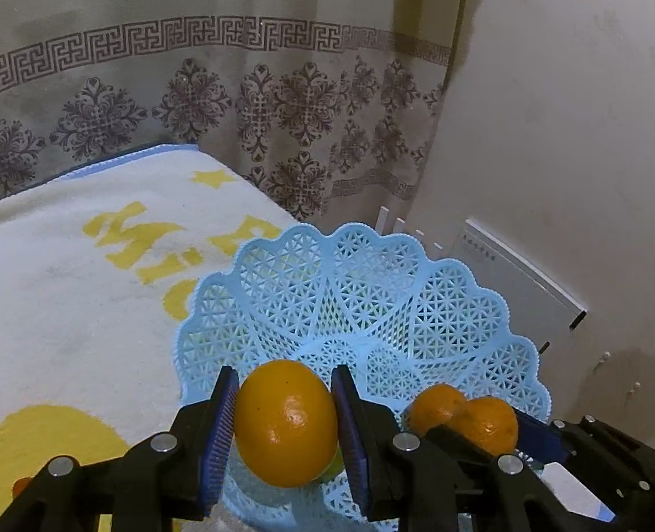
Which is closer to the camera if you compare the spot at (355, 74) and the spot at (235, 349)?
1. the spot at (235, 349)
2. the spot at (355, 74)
1
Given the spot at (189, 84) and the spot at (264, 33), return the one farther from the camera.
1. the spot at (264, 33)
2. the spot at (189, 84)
2
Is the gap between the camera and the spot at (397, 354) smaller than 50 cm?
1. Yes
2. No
1
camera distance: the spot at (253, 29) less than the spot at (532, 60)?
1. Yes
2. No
1
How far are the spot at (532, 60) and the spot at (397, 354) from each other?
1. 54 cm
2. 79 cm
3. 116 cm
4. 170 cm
2
